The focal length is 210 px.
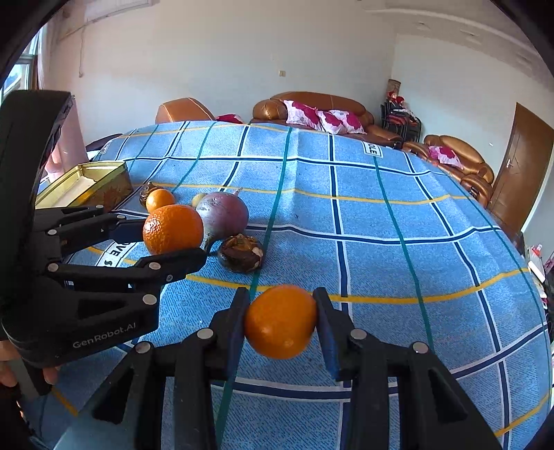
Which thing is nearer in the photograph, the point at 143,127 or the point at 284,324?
the point at 284,324

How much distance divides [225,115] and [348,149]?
6.479 ft

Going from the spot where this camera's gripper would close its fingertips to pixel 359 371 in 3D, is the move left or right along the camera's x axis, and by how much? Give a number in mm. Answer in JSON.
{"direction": "right", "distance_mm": 25}

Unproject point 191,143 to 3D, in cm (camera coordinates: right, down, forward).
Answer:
(-16.9, -18.3, 35.6)

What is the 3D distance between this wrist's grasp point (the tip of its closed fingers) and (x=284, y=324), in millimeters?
40

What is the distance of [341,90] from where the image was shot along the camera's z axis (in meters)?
2.692

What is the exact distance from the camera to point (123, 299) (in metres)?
0.072

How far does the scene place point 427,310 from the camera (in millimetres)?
152

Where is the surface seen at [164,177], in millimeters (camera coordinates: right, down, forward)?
(-191, -102, 307)

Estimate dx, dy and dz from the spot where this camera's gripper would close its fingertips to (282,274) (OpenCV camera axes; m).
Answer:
(0.001, -0.006, 0.050)

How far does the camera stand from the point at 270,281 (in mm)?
174

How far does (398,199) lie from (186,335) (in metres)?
0.309

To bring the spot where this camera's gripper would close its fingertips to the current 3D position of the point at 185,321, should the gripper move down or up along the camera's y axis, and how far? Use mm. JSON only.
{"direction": "down", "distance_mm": 26}

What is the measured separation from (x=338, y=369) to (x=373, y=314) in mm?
111

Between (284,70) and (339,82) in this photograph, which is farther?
(339,82)

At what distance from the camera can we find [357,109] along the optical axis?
272.6cm

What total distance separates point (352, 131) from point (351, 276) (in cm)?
279.8

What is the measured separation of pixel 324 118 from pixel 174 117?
1.793 metres

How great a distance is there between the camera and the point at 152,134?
0.376 meters

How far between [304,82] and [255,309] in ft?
10.564

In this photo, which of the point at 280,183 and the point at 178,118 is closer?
the point at 280,183

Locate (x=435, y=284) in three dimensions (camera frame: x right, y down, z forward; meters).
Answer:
(0.159, 0.047, 0.171)

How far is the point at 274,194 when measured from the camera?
0.283 metres

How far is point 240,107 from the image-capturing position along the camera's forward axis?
227.1 cm

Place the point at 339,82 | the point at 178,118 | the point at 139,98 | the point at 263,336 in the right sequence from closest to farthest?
the point at 263,336 < the point at 178,118 < the point at 139,98 < the point at 339,82

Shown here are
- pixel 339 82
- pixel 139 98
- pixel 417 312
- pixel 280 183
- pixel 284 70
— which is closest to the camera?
pixel 417 312

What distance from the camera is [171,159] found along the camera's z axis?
34.1 centimetres
